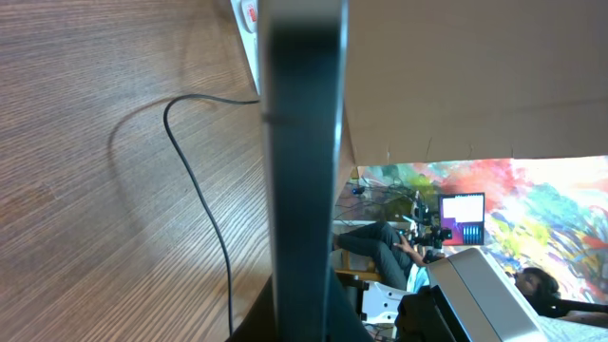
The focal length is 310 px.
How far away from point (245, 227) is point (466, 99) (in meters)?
0.651

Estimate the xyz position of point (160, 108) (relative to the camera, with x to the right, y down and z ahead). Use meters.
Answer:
(-0.168, -0.074, 0.356)

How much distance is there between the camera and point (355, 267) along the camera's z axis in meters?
1.848

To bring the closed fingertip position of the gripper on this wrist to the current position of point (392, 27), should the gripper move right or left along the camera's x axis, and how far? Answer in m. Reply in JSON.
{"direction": "right", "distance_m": 0.218}

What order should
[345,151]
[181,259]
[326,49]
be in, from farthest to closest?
[345,151] > [181,259] > [326,49]

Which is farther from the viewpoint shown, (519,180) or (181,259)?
(519,180)

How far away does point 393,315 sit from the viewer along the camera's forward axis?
1.557 ft

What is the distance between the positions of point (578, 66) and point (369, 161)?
0.552 metres

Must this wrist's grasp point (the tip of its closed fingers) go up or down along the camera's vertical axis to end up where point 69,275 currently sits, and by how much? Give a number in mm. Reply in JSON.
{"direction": "down", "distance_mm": 58}

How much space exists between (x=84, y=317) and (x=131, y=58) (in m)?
0.260

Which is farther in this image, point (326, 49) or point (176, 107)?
point (176, 107)

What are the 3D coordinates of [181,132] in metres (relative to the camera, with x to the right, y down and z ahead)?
(-0.153, -0.049, 0.384)

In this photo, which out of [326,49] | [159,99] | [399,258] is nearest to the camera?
[326,49]

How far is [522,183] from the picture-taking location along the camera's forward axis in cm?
238.0

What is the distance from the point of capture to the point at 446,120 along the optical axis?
32.97 inches

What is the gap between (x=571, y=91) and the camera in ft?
2.284

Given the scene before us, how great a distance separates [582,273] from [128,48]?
3.631 meters

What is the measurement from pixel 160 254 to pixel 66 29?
0.241 metres

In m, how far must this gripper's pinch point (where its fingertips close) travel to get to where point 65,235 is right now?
0.272

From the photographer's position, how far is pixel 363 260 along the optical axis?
1.845m

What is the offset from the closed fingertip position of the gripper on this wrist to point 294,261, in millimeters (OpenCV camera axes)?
(-1, -18, -41)

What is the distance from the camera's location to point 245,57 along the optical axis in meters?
0.501

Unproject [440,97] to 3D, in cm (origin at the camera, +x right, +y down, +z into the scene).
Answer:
(35.7, -19.6, 80.7)

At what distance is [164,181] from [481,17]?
0.731 meters

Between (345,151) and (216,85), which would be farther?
(345,151)

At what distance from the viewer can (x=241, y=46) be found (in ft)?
1.613

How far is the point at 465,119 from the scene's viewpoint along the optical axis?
0.817m
